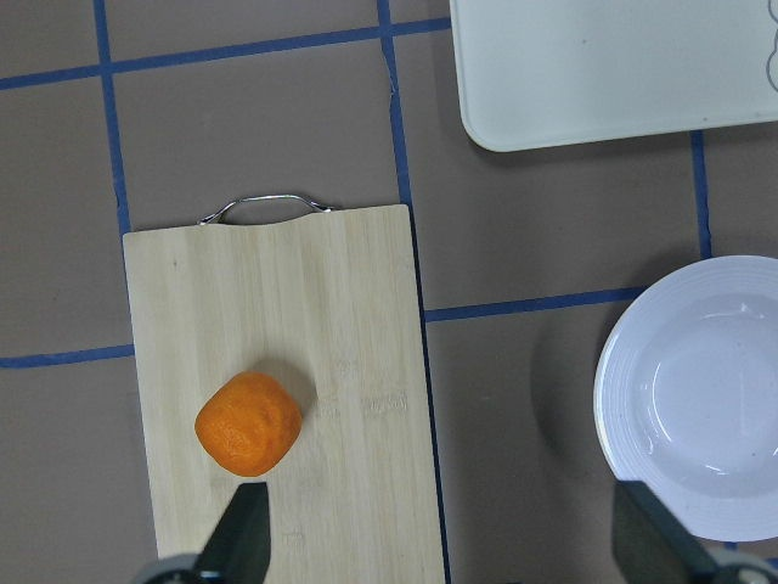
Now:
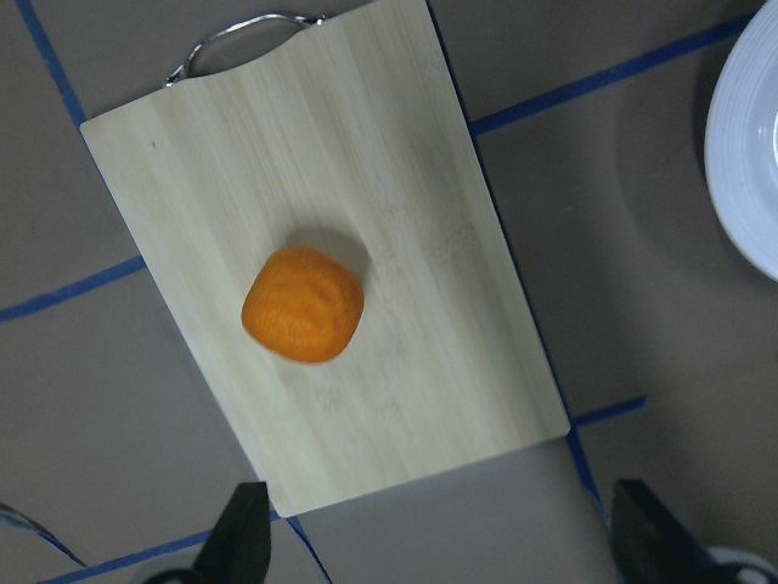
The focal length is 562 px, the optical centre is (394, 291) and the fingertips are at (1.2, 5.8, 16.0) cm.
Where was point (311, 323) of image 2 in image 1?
[250, 439]
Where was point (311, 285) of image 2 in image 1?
[260, 408]
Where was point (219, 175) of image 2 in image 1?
[217, 300]
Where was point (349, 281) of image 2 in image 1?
[292, 412]
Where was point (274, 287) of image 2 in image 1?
[230, 401]
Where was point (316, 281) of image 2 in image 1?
[265, 405]
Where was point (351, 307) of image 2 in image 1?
[287, 434]
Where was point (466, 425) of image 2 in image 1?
[356, 570]
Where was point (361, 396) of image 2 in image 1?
[274, 517]
